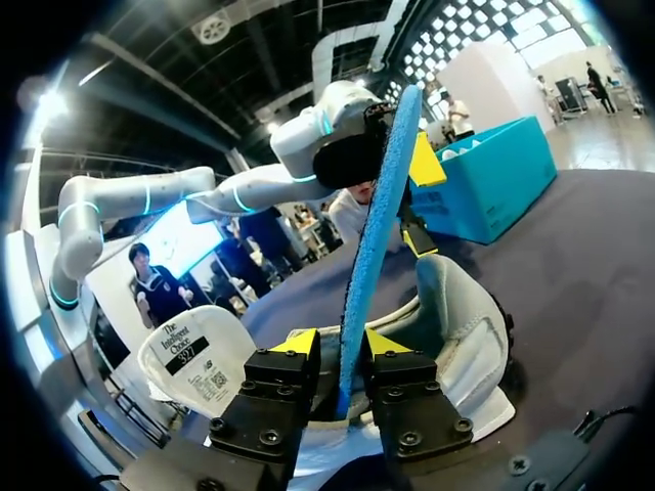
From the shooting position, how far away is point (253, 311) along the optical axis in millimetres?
735

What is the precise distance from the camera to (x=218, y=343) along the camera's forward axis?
0.393ft

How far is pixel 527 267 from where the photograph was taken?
179 millimetres

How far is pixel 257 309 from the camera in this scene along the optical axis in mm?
725

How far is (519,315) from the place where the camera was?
143 millimetres

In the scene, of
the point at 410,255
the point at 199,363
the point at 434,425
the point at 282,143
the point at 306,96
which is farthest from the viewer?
the point at 306,96

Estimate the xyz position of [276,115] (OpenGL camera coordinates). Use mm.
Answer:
(-1971, 4135, -5379)

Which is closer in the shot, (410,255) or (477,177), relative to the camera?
(477,177)

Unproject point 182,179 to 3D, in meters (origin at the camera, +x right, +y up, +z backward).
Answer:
(-0.426, 0.193, -0.438)

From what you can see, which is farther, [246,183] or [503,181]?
[246,183]

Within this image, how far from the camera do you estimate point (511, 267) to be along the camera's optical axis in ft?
0.66

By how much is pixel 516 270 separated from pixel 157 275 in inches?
95.98

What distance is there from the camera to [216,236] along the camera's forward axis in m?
1.78

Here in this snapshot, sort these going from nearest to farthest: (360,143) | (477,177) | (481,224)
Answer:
(360,143) → (477,177) → (481,224)

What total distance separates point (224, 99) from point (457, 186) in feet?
19.41

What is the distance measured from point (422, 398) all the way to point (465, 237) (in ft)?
1.07

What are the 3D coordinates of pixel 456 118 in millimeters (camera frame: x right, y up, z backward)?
(1990, 2308, -2816)

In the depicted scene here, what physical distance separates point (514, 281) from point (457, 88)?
622.1cm

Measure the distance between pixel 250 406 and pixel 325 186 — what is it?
0.23 meters

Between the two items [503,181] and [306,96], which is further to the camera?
[306,96]

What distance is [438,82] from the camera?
4154 millimetres

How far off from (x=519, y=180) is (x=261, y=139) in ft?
23.50

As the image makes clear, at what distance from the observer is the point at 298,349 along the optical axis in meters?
0.09
